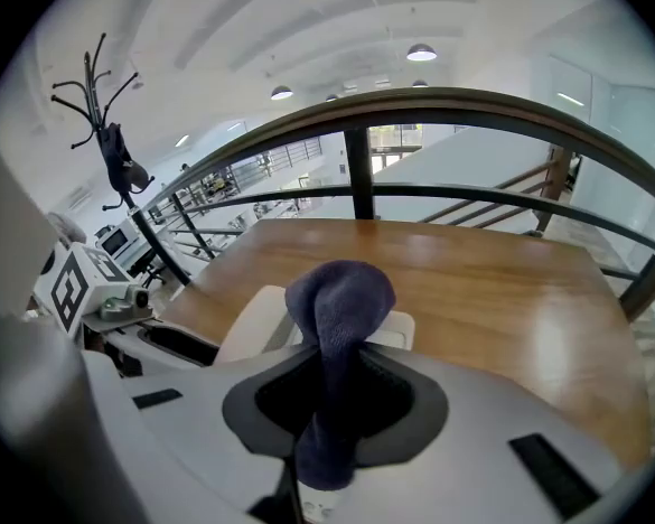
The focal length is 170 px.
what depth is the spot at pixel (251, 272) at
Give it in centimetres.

Roughly 36.4 cm.

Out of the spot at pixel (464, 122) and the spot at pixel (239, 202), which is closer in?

The nearer one is the spot at pixel (464, 122).

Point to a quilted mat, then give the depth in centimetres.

I can't find the quilted mat in this picture.

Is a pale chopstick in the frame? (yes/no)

No.

